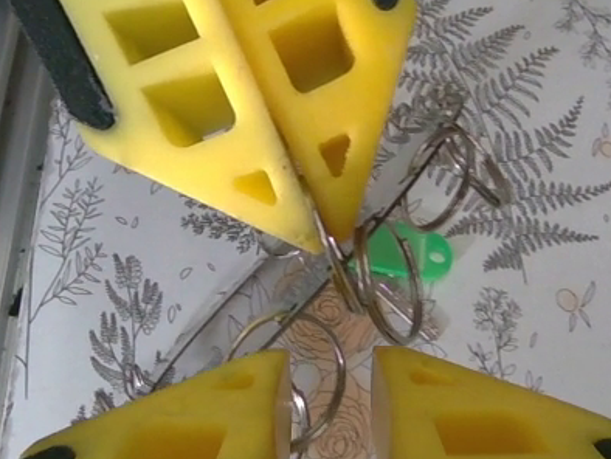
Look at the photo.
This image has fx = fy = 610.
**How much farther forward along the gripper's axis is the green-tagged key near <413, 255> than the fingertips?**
124 mm

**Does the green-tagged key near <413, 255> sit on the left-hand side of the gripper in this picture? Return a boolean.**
false

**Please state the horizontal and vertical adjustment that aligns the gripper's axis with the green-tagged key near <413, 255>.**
right by 34 mm, then down by 65 mm

